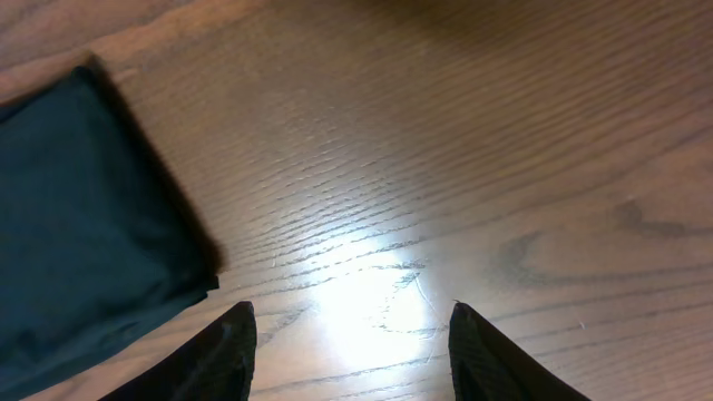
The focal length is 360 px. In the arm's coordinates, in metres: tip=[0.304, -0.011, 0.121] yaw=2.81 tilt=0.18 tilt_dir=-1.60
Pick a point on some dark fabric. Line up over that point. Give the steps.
Dark fabric: at (107, 269)
Going straight down, the gripper lands at: (366, 200)
Error right in the image ≈ -0.166 m
Error up in the image ≈ -0.046 m
Image right, in the arm's axes = (cos(yaw), sin(yaw)) = (cos(2.81), sin(2.81)) = (-0.946, 0.326)
Image up, in the arm's axes = (-sin(yaw), cos(yaw)) = (-0.326, -0.946)
Move = error right · image right + error up · image up = -0.166 · (-0.946, 0.326) + (-0.046) · (-0.326, -0.946) = (0.172, -0.011) m
New position = tip + move = (0.304, -0.011) + (0.172, -0.011) = (0.476, -0.022) m
Distance to move = √(0.172² + (-0.011)²) = 0.172 m
Lined up before moving (within 0.02 m)? 0.172 ≥ 0.02, so no
